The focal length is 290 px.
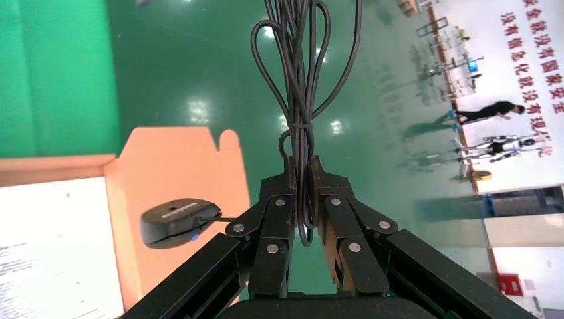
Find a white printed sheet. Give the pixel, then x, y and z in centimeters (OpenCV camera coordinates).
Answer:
(53,252), at (-31.2, 12.2, 38.9)

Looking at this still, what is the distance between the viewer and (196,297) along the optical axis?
0.260 feet

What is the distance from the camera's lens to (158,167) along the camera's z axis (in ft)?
1.547

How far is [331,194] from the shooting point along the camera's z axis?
12.2 centimetres

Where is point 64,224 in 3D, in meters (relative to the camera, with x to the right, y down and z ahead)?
(-0.310, 0.087, 0.406)

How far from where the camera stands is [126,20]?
21.43 inches

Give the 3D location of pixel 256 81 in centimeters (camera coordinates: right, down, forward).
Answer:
(-7.7, -22.8, 81.3)

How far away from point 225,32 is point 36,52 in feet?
1.413

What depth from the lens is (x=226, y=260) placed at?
8.9 cm

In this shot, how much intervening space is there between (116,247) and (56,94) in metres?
0.249

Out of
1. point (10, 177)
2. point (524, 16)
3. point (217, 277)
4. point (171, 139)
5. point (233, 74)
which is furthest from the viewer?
point (524, 16)

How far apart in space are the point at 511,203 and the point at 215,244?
537.4cm

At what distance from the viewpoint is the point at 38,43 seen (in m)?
0.429

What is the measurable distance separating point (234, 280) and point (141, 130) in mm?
436

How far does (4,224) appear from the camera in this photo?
36.0cm

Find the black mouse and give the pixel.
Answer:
(179, 224)

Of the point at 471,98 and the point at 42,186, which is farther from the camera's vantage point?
the point at 471,98

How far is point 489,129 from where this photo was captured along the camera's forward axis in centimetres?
428.5

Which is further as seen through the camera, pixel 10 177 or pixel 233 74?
pixel 233 74
